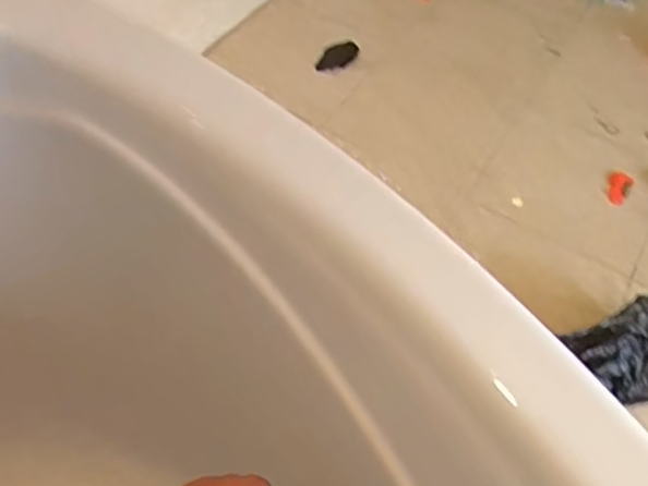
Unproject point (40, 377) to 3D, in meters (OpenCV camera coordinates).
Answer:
(-0.321, 0.153, 0.752)

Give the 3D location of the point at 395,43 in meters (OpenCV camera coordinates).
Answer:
(0.150, -0.419, 1.386)

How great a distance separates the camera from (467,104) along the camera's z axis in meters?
1.278

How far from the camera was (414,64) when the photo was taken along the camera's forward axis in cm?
134.7

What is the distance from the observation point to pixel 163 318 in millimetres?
778

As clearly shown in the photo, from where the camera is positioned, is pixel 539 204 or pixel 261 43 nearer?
pixel 539 204

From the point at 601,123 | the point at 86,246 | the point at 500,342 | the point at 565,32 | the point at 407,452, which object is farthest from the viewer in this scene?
the point at 565,32

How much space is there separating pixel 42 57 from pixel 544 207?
2.875 ft

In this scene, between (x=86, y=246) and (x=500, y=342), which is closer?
(x=500, y=342)

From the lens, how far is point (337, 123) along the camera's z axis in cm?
122.4

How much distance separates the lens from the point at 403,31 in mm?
1414

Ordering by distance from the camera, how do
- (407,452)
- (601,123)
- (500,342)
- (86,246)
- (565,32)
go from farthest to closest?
1. (565,32)
2. (601,123)
3. (86,246)
4. (407,452)
5. (500,342)

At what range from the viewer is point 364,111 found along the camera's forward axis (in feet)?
4.114

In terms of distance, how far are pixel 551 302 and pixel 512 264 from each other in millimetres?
84

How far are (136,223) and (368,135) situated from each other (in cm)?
60.0

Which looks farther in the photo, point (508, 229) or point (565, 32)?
point (565, 32)

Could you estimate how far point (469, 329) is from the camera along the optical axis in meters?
0.521

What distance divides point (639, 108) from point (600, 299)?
48.5 cm

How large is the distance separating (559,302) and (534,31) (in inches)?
26.96

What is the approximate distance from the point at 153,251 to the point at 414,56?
836mm

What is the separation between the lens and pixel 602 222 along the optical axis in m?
1.126

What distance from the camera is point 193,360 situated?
2.645ft

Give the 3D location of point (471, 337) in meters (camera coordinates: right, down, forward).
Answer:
(0.116, 0.074, 0.520)
